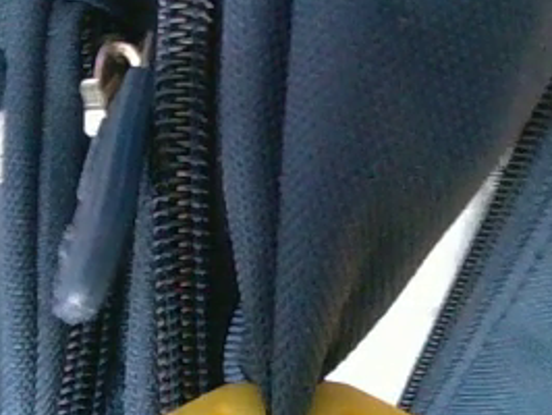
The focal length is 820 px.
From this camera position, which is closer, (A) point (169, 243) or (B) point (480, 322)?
(A) point (169, 243)

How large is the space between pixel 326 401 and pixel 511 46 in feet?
0.149

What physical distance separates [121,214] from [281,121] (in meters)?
0.025

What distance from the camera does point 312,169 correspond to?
0.085 metres

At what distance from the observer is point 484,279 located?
15.8cm

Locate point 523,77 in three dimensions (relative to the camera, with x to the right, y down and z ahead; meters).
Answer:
(0.030, -0.016, 0.098)

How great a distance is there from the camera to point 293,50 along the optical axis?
3.34 inches

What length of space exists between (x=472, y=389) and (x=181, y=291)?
0.086 metres

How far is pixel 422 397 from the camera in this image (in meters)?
0.171

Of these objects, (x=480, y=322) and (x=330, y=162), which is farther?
(x=480, y=322)

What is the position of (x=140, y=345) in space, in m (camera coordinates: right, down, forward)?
(-0.018, 0.018, 0.110)

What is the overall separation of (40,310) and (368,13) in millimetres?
68

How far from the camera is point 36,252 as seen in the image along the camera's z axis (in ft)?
0.401

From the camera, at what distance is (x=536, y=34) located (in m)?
0.096

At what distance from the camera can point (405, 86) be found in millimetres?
89

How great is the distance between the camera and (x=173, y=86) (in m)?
0.098

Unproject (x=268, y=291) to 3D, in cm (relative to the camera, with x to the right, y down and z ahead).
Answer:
(-0.1, 0.9, 8.8)

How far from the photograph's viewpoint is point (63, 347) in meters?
0.120
